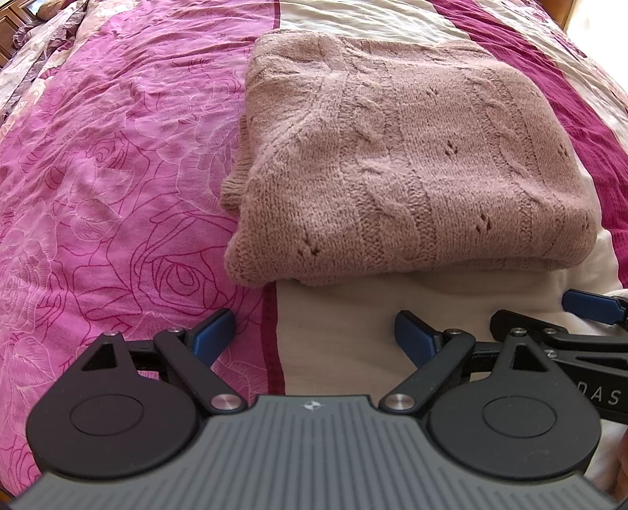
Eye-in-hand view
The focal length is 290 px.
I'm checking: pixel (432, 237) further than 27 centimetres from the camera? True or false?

false

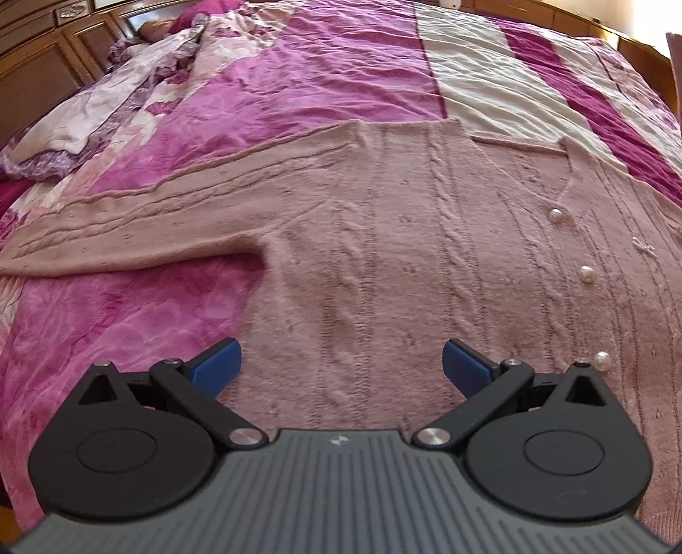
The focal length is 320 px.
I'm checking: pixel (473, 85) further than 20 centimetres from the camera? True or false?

true

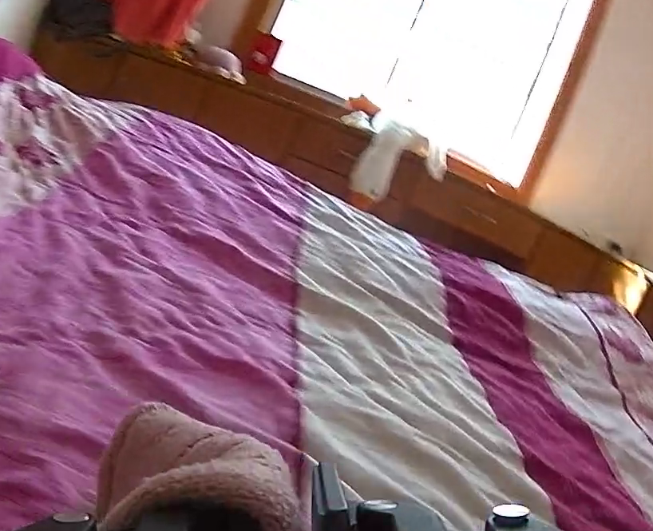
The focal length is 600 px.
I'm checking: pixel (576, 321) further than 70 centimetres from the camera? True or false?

true

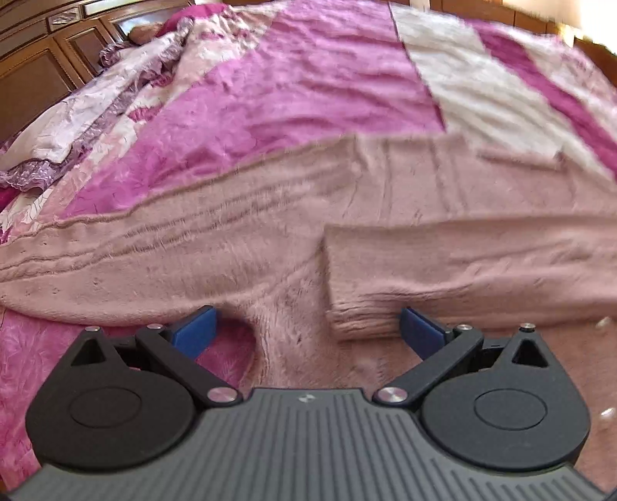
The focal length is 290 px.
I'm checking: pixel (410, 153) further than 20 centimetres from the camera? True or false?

true

